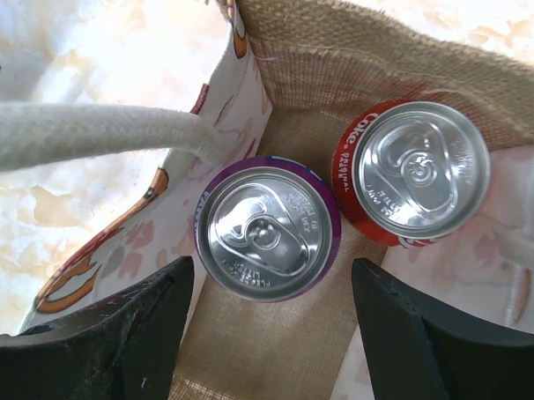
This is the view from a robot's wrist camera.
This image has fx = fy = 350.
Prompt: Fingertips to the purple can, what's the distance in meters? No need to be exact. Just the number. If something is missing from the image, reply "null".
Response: 0.02

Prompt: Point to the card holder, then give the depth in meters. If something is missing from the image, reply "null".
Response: null

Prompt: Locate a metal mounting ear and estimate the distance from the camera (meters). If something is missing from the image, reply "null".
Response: null

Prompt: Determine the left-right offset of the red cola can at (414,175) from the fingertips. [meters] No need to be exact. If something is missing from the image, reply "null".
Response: right by 0.06

